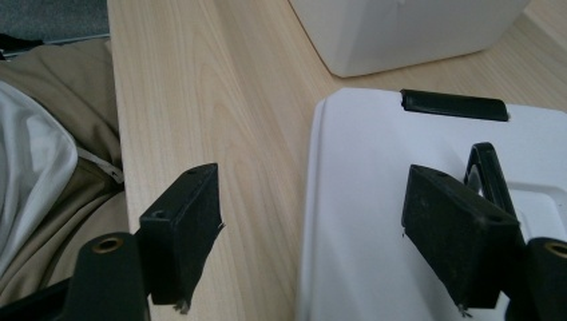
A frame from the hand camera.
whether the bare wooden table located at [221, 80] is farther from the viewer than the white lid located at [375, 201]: Yes
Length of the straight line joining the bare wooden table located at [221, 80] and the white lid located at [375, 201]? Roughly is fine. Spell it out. One hundred forty-five millimetres
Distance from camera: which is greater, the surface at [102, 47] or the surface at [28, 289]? The surface at [102, 47]
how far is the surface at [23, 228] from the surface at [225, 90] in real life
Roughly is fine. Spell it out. One hundred ninety-five millimetres
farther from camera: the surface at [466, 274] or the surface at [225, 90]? The surface at [225, 90]
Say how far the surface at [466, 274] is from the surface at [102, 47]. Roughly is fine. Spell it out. Four hundred twelve millimetres
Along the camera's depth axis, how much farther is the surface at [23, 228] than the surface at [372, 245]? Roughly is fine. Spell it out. Eighty-eight millimetres
